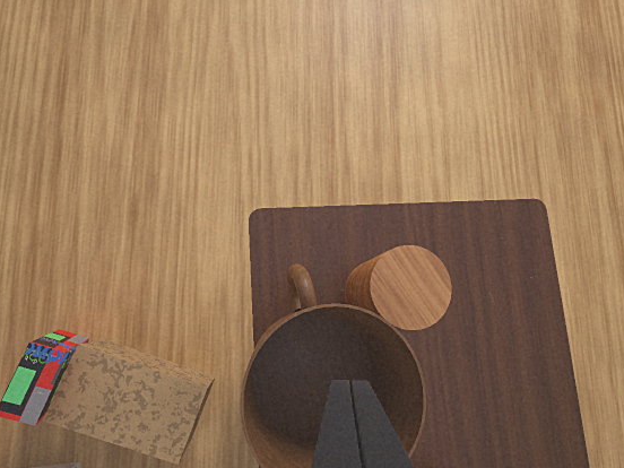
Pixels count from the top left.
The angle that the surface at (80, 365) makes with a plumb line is 90 deg.
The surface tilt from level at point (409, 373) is 89 deg.
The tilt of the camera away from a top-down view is 13 deg.
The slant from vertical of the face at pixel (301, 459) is 1 deg.
